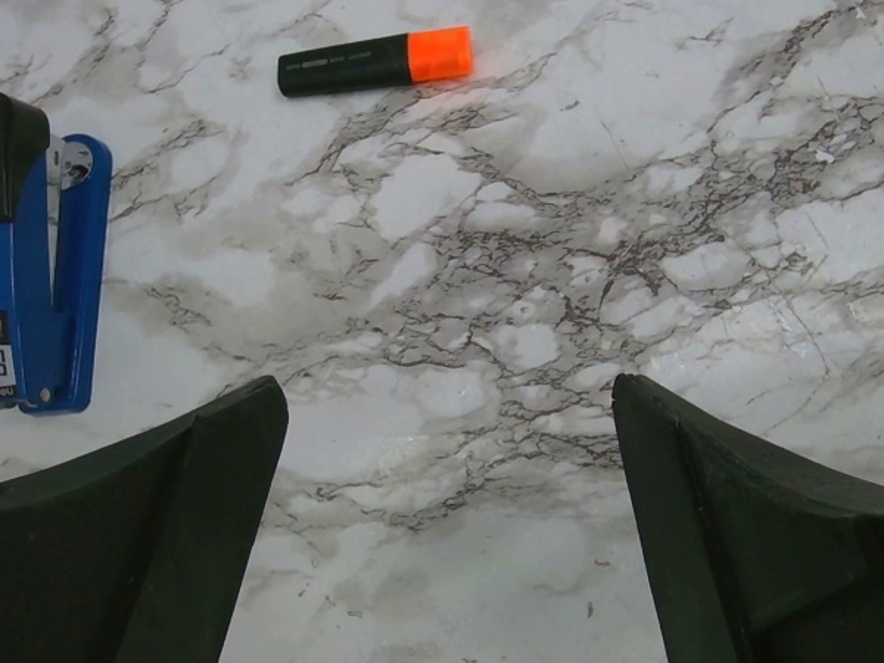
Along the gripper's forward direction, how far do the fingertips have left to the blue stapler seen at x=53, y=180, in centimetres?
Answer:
That'd be 15.9 cm.
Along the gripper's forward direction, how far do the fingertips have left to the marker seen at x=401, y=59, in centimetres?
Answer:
That'd be 21.4 cm.
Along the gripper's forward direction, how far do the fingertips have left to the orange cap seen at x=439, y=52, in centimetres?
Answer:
That'd be 21.5 cm.
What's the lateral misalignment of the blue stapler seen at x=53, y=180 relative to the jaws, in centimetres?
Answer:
Estimate: 20.6 cm left.
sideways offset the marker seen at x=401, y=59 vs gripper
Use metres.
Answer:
Maybe 0.030 m left.
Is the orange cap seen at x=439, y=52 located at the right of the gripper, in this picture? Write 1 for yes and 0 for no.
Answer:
0
